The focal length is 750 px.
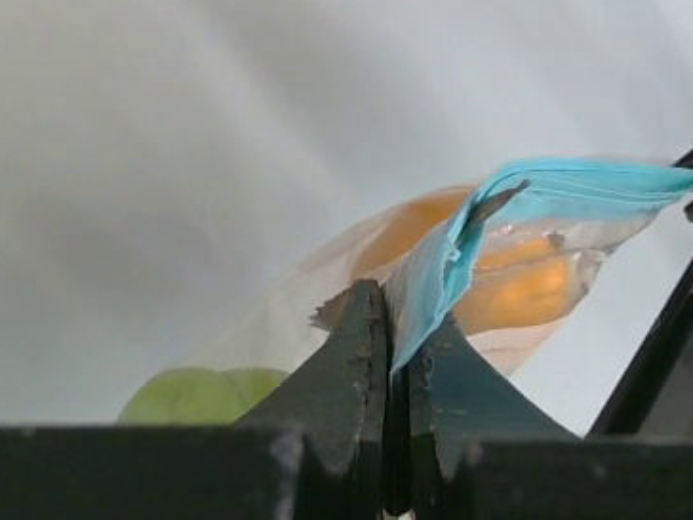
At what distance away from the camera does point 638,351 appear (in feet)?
1.63

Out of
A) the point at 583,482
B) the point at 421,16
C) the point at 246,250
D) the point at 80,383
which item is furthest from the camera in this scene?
the point at 421,16

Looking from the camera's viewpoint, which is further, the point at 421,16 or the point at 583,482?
the point at 421,16

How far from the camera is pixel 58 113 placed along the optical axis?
1.081 ft

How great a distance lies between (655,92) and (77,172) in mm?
415

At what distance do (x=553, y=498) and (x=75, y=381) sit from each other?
316mm

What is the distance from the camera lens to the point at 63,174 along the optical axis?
0.33 m

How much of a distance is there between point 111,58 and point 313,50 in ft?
0.35

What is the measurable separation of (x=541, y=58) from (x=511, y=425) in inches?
17.45

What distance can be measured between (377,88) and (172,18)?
11.7cm

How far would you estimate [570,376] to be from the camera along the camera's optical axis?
0.46m

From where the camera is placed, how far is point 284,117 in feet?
1.25

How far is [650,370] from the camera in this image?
0.50 metres

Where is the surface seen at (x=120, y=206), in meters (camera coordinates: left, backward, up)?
(0.100, -0.339, 0.024)

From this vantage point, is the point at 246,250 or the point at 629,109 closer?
the point at 246,250

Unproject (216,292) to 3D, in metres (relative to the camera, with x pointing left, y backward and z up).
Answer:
(0.060, -0.355, -0.015)

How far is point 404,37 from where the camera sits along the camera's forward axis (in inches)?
16.78

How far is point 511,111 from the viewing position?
0.46 metres

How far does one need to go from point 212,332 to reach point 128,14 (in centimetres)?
15.3

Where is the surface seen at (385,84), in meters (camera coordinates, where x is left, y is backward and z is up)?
(-0.022, -0.415, 0.099)

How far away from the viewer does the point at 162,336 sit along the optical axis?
0.34 m

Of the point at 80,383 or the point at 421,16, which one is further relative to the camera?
the point at 421,16

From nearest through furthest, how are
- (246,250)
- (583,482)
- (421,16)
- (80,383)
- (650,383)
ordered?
(583,482) < (80,383) < (246,250) < (421,16) < (650,383)
